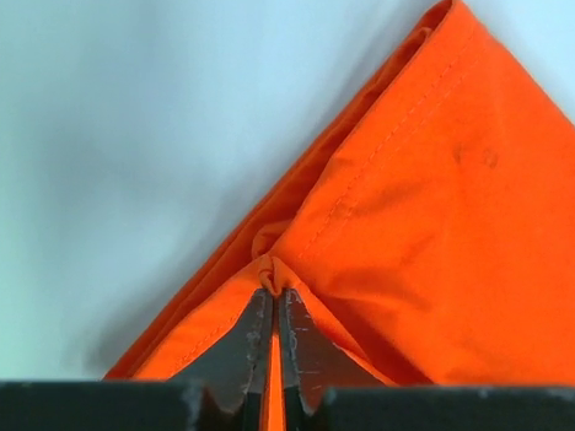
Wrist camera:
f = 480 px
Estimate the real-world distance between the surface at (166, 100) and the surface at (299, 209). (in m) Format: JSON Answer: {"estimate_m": 0.059}
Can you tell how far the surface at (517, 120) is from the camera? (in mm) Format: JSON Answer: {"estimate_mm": 168}
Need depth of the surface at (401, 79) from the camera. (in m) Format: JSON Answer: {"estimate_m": 0.156}
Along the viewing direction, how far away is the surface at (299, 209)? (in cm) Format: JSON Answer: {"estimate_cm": 17.3}
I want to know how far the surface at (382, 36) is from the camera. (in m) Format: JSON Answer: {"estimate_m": 0.164}
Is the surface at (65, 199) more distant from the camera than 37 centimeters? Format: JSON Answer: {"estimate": false}
